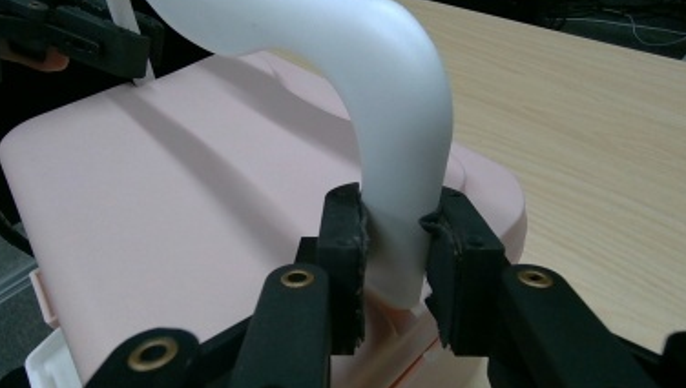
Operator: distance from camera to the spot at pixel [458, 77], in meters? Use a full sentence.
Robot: Seen from the camera, the spot at pixel [458, 77] lies at a depth of 0.459 m.
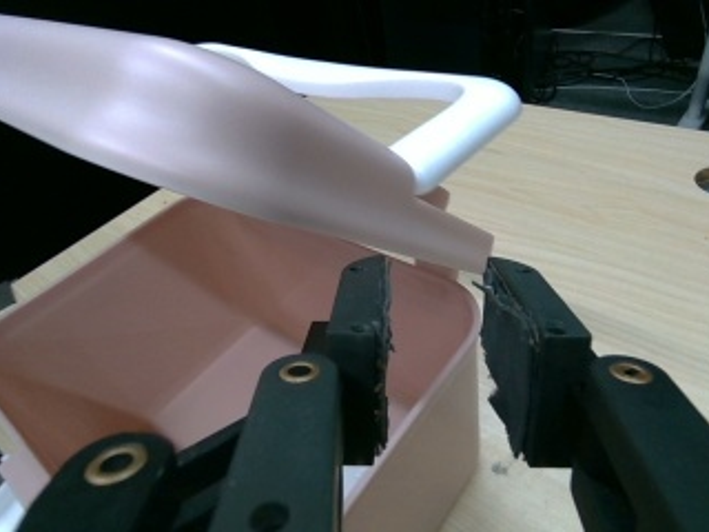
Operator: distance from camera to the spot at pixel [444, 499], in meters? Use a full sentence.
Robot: Seen from the camera, the spot at pixel [444, 499] lies at a depth of 0.238 m.
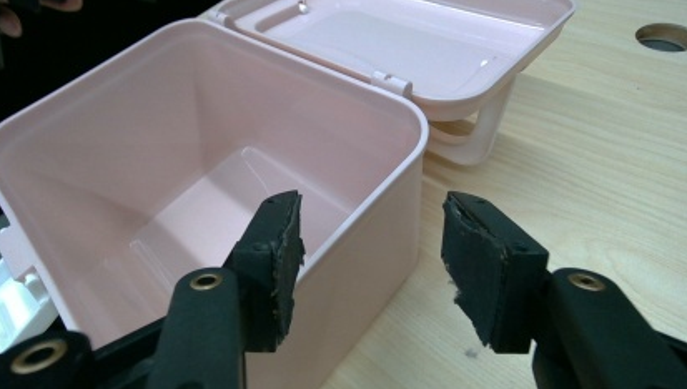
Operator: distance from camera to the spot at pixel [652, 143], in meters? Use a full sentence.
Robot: Seen from the camera, the spot at pixel [652, 143] lies at a depth of 0.280 m.
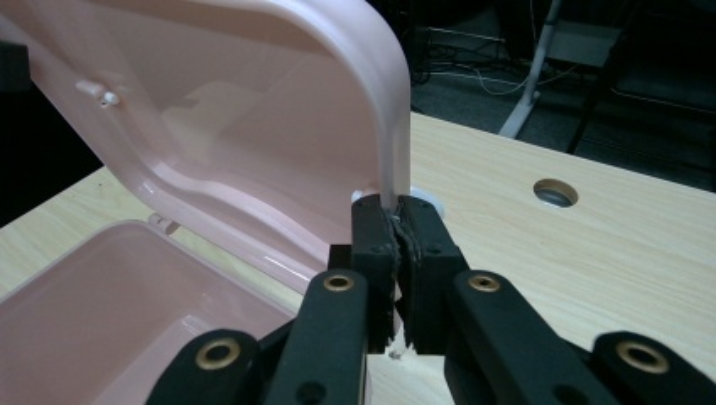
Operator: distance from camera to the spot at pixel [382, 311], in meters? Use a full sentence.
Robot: Seen from the camera, the spot at pixel [382, 311] lies at a depth of 0.077 m.
